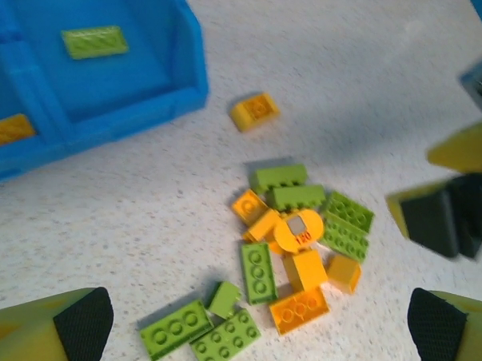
Right or left? Which way must the divider near (32,96) be moved for it to appear horizontally centred in the photo?
right
Is moving left what the orange brick near (11,128) must do to come in line with the stationary gripper?
no
Does the gripper overshoot the divider near (32,96) with its fingertips when it advances 10 centimetres in its pointing direction?
no
